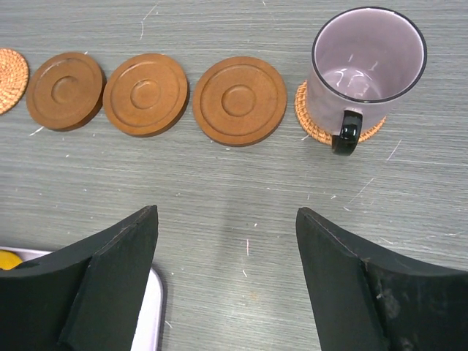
Q: Whether the black handle is to the gripper's right.
A: Yes
Q: In the direction the gripper is pointing, how far off is the black handle, in cm?
A: 8.9 centimetres
